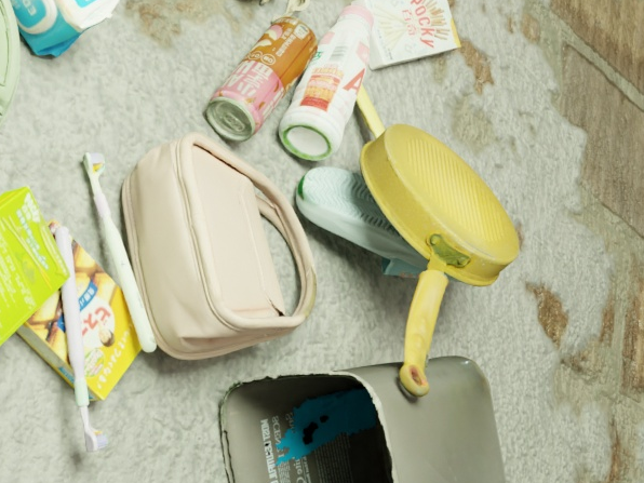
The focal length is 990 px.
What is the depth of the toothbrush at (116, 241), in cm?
87.7
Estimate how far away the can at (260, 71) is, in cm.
102.3
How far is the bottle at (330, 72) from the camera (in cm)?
108.8
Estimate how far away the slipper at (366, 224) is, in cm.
109.3
